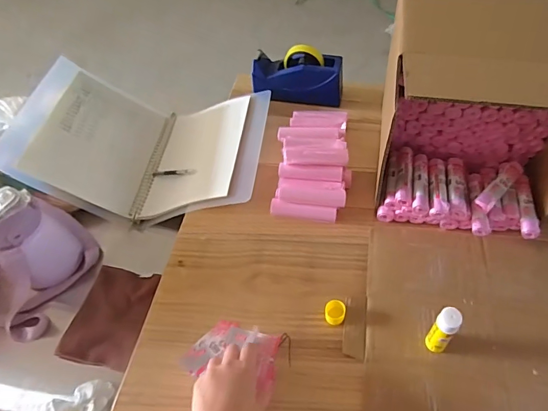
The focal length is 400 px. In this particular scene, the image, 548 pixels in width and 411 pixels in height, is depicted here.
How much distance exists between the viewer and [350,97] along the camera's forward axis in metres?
0.927

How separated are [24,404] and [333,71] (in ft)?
2.583

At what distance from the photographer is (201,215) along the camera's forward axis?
76.3cm

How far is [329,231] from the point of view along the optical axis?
71.9 cm

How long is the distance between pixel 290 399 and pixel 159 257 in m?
0.395

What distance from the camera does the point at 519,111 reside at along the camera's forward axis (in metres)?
0.623

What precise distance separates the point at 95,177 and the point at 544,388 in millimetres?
868

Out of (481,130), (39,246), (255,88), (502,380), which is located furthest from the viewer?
(255,88)

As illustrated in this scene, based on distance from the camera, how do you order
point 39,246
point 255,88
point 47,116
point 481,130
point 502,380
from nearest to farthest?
1. point 502,380
2. point 481,130
3. point 39,246
4. point 47,116
5. point 255,88

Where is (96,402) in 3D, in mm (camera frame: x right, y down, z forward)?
(-255, 290, 665)

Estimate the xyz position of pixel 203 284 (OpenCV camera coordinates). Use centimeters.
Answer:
(-10.8, 12.7, 68.8)

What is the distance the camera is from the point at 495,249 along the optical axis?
664mm

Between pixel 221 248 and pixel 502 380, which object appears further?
pixel 221 248

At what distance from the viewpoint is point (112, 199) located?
876 millimetres

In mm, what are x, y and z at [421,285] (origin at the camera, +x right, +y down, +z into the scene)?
(244, 133, 643)

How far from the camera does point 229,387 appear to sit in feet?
1.663

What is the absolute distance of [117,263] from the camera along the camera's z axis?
0.826 m

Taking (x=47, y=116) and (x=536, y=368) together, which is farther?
(x=47, y=116)

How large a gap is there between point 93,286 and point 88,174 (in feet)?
0.741

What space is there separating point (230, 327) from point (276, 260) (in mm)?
128

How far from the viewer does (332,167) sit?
73.6 centimetres

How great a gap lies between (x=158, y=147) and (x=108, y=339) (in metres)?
0.426

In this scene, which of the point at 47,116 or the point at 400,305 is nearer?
the point at 400,305
